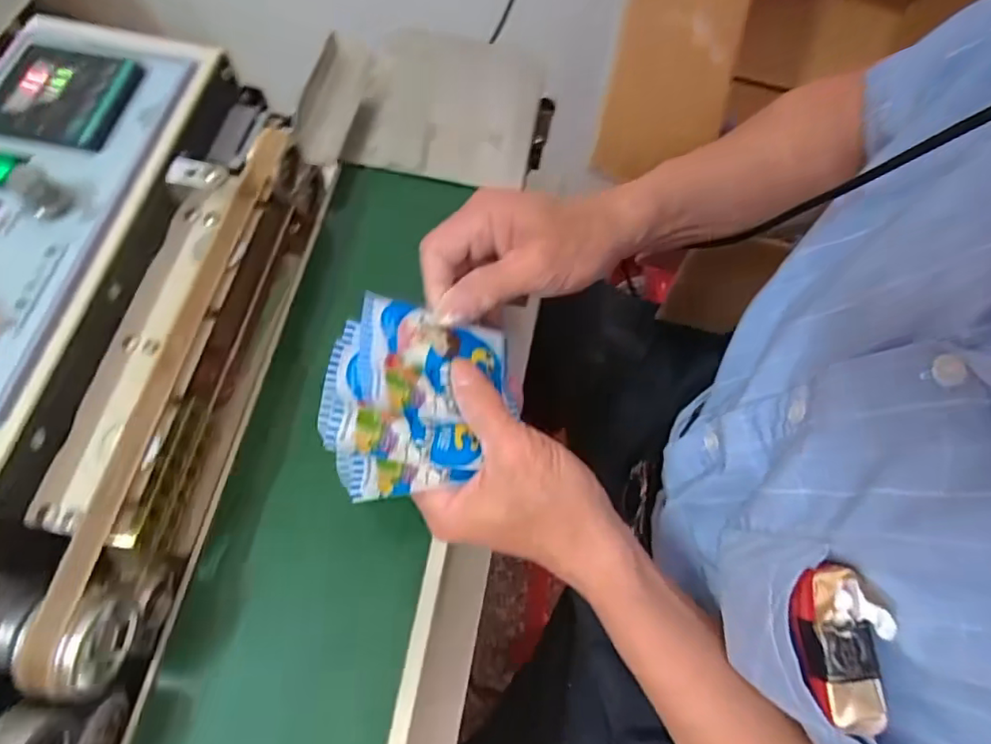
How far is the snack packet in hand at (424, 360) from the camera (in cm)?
32.8
